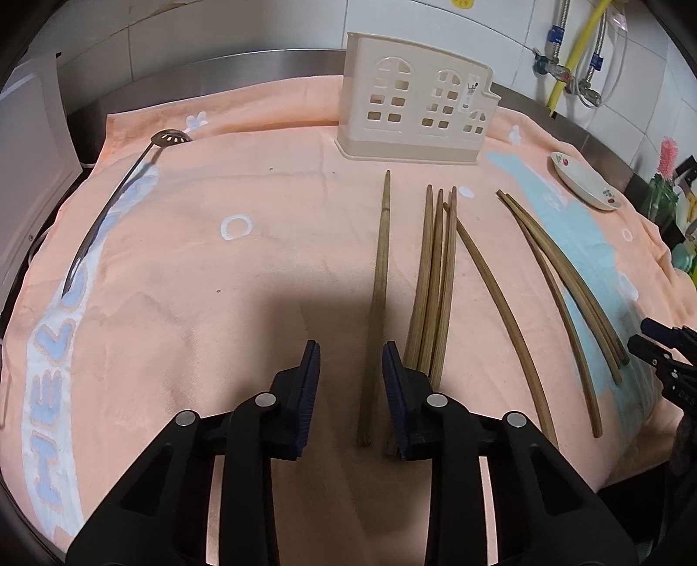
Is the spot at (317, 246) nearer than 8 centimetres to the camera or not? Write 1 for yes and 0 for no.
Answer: 0
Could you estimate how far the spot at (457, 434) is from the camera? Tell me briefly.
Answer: Its depth is about 6.2 centimetres.
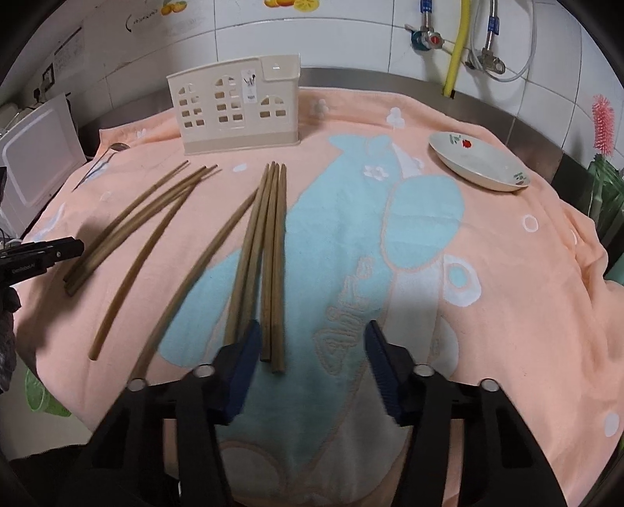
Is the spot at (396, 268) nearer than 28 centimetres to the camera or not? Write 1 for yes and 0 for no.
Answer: 1
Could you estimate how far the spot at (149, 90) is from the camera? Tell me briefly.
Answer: Its depth is about 34.4 centimetres.
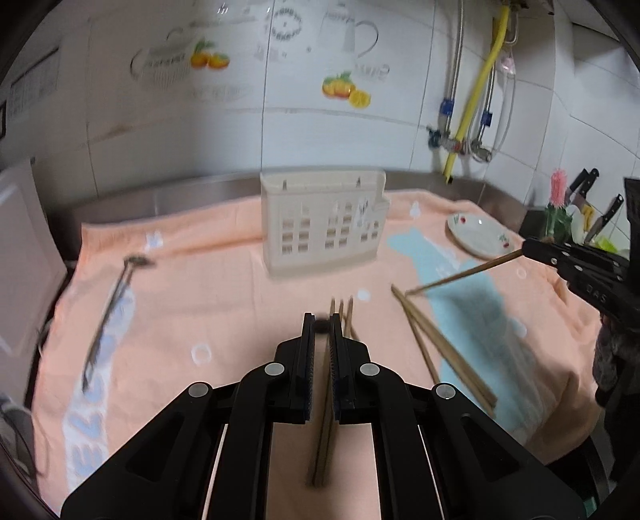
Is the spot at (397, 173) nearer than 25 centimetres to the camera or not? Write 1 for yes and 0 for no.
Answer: 0
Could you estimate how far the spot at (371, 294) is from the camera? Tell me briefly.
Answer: Its depth is about 35.8 centimetres.
